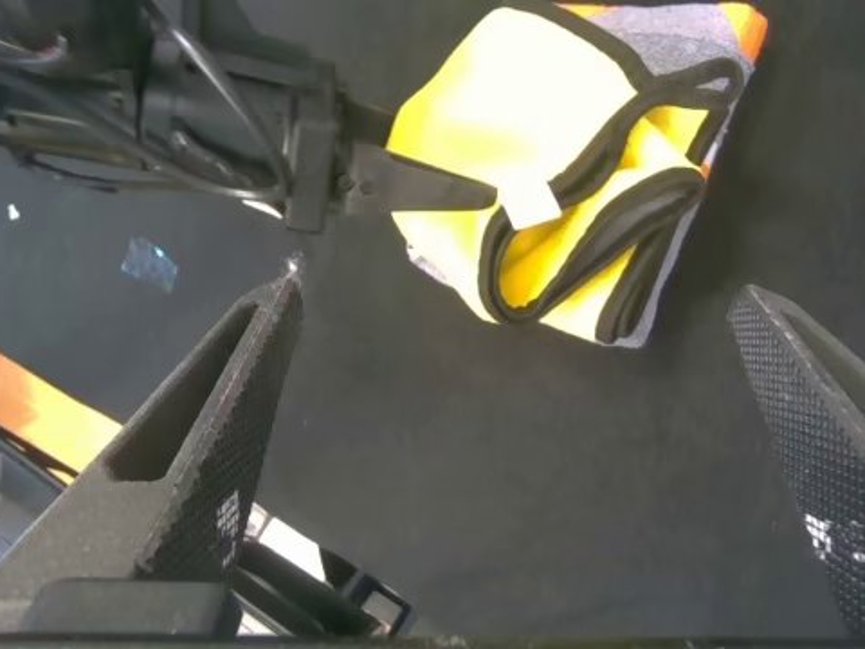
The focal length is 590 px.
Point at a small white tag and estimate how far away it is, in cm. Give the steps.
Location: (525, 191)
Edges: (507, 211), (549, 190)
Size in the image = √((549 − 507)² + (211 − 190)²) = 47 px
True size ≈ 2.3 cm
Distance from the camera = focal length × true size ÷ size in the image = 590 × 2.3 ÷ 47 = 28.9 cm
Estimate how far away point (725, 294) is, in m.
0.363
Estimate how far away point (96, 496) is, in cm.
7.5
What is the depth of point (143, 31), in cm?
22.5
